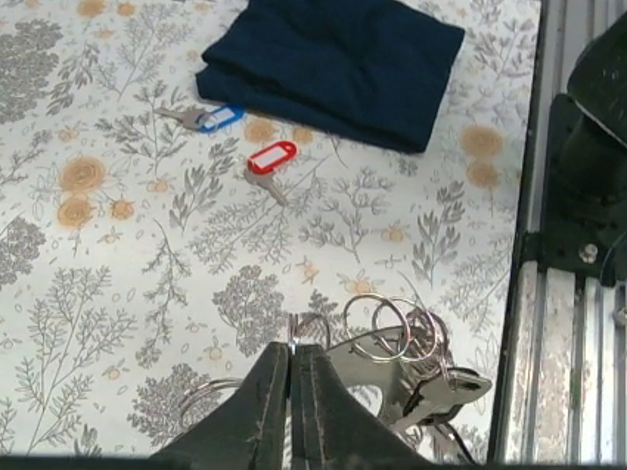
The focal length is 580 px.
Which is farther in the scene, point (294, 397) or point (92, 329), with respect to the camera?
point (92, 329)

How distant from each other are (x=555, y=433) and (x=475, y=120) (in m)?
0.30

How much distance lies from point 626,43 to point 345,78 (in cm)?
23.2

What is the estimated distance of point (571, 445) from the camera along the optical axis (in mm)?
373

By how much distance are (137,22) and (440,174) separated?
0.36 meters

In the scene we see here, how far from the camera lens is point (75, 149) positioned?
0.51 meters

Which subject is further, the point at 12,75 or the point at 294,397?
the point at 12,75

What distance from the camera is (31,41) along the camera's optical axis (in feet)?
1.96

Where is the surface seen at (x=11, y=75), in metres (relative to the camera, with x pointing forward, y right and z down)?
(0.566, -0.296, -0.156)

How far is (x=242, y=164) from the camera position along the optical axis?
1.664ft

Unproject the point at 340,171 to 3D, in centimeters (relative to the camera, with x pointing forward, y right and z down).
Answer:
(50.6, 2.3, -5.4)

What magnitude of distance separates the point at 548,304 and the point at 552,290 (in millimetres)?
13

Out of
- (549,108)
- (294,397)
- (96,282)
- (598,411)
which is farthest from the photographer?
(549,108)

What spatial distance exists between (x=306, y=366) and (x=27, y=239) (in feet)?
1.33

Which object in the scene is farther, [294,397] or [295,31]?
[295,31]

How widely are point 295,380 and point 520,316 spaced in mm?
356

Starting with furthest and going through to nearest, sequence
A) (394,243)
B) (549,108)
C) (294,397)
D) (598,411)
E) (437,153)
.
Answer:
(549,108)
(437,153)
(394,243)
(598,411)
(294,397)

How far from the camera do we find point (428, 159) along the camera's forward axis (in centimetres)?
51.8

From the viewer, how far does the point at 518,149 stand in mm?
529

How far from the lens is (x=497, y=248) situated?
466mm

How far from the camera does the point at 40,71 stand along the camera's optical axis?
0.57 metres

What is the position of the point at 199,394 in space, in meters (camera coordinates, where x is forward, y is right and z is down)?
(0.383, -0.078, 0.109)

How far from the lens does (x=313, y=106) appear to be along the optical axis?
1.757 feet
